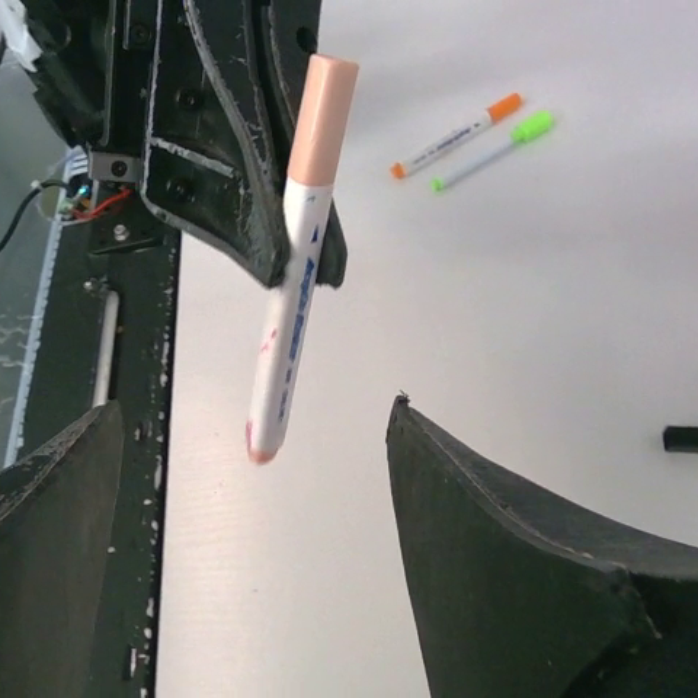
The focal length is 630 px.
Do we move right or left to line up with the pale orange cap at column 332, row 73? right
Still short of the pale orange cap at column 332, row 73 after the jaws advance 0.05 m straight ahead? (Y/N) Y
